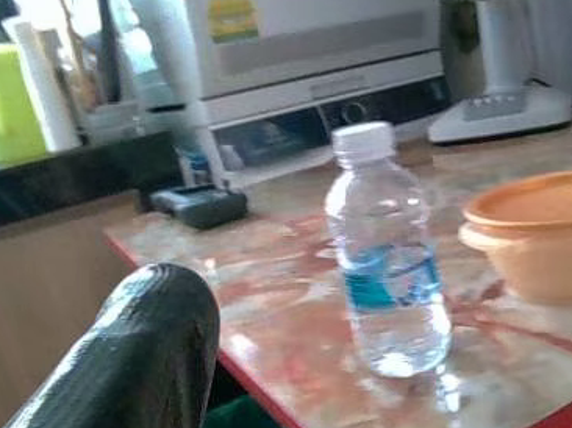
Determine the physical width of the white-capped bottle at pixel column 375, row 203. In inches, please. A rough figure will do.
The real-world width of the white-capped bottle at pixel column 375, row 203 is close to 2 in.

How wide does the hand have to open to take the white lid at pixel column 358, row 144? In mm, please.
From the image, the width of the white lid at pixel column 358, row 144 is estimated at 21 mm.

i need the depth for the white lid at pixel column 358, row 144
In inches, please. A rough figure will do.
The camera sees the white lid at pixel column 358, row 144 at a depth of 13 in.

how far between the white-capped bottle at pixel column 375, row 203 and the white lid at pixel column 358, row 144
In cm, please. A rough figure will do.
The distance of the white-capped bottle at pixel column 375, row 203 from the white lid at pixel column 358, row 144 is about 3 cm.

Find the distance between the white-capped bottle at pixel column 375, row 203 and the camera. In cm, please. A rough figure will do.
The white-capped bottle at pixel column 375, row 203 appears at a camera distance of 34 cm.

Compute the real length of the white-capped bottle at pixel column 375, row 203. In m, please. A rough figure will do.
Measured along its longest side, the white-capped bottle at pixel column 375, row 203 is about 0.14 m.

